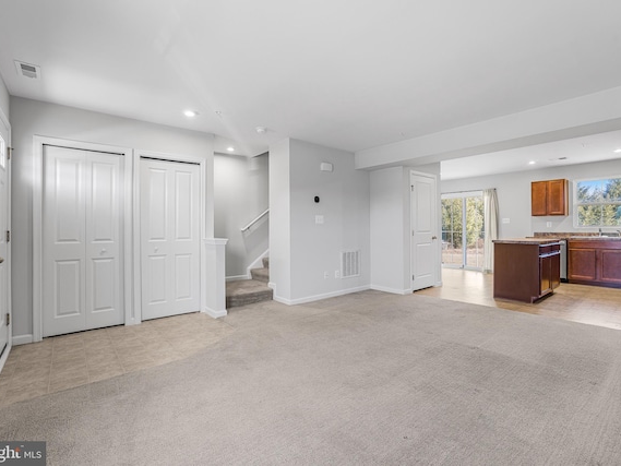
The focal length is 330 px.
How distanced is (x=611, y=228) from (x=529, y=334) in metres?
5.24

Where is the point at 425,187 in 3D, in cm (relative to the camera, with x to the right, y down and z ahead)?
(220, -88, 617)

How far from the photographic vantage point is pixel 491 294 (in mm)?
5653

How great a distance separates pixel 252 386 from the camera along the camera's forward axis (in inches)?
94.4

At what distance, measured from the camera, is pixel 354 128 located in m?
4.45

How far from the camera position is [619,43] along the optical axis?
2377 mm

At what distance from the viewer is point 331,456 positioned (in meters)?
1.65

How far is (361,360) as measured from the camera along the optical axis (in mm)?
2826

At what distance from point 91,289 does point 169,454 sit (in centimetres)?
289

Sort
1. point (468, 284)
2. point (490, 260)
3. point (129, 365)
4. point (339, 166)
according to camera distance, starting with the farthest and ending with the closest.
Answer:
point (490, 260) > point (468, 284) > point (339, 166) > point (129, 365)

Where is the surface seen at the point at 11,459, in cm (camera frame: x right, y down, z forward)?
(-153, 117, 172)

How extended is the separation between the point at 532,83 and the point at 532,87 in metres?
0.11

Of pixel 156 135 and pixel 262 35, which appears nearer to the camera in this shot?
pixel 262 35

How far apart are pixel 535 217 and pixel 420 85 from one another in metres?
6.37

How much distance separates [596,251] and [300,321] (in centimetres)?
632

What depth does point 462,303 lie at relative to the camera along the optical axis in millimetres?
4871

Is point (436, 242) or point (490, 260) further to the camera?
point (490, 260)

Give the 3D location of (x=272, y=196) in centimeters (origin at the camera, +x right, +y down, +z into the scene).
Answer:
(-61, -58, 526)

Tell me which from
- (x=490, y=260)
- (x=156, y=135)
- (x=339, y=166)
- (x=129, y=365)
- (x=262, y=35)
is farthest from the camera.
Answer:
(x=490, y=260)

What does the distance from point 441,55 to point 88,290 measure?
438 centimetres

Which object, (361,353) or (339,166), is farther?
(339,166)

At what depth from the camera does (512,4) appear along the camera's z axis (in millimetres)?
2006

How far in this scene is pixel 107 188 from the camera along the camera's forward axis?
13.0 ft
